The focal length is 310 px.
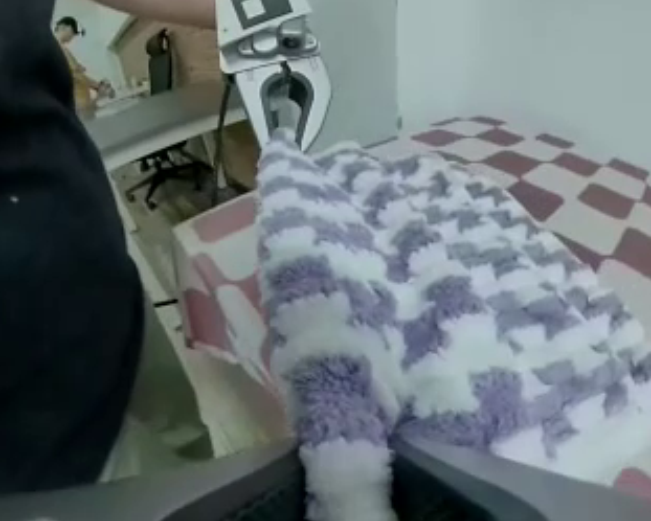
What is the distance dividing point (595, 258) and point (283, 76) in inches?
13.84

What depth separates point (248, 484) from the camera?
0.218 feet

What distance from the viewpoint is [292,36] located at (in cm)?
27.7

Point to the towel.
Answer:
(459, 302)

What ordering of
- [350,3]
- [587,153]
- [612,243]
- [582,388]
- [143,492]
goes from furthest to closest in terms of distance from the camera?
[350,3], [587,153], [612,243], [582,388], [143,492]

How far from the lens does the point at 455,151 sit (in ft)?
1.419

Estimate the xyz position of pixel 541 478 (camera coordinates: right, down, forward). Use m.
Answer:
(0.052, 0.053, 0.056)

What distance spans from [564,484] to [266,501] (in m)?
0.072

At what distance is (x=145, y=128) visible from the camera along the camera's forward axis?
2.846 feet

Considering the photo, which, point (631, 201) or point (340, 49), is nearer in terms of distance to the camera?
point (631, 201)

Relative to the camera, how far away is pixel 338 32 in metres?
0.615

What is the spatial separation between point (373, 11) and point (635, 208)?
21.66 inches

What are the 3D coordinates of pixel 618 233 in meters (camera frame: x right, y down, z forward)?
(0.302, -0.034, 0.250)

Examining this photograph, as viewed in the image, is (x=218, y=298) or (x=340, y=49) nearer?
(x=218, y=298)

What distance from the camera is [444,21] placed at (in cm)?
53.1

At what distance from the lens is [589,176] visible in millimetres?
351

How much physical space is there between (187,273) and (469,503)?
0.322 metres

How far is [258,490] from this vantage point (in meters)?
0.064
